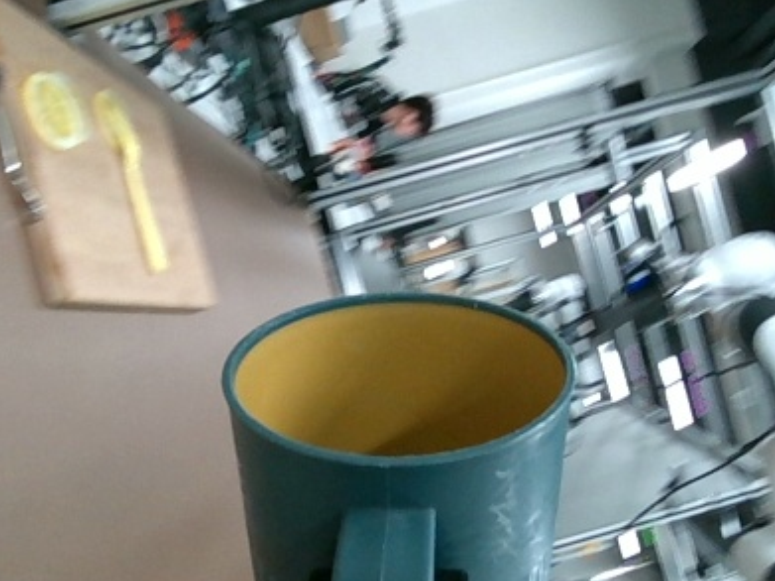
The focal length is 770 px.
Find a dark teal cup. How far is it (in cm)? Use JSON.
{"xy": [399, 421], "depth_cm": 20.9}
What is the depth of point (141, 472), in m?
0.63
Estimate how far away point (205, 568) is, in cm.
70.5
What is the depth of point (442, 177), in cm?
187.7
